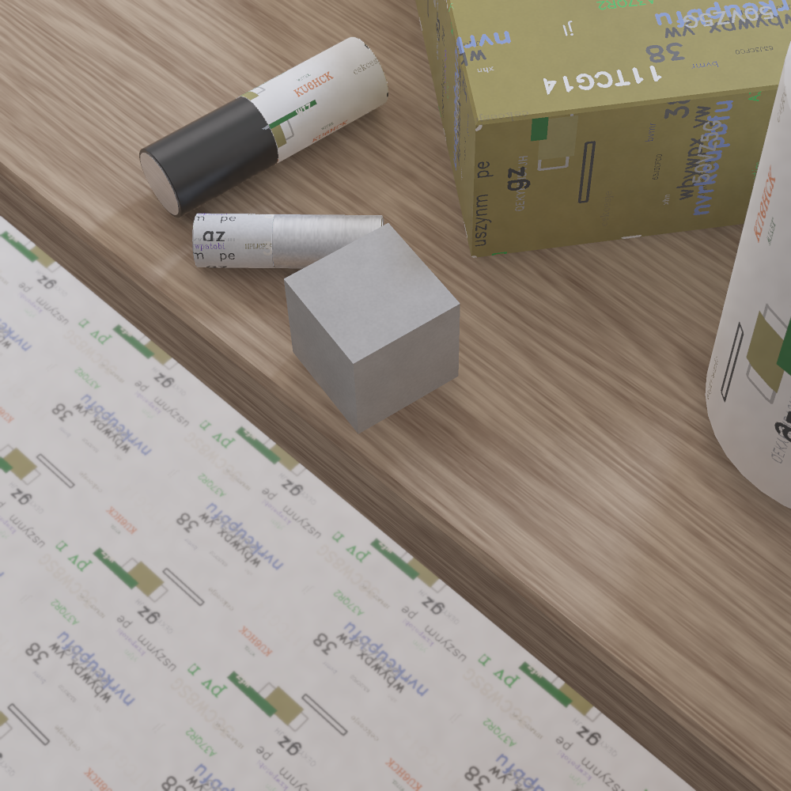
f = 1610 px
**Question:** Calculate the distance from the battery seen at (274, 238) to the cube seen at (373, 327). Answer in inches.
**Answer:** ~2.1 inches

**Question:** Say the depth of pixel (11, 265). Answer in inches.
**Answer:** ~56.4 inches

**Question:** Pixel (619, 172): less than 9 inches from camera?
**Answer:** no

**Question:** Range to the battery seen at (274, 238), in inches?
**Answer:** ~16.6 inches

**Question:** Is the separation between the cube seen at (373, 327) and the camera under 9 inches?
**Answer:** no

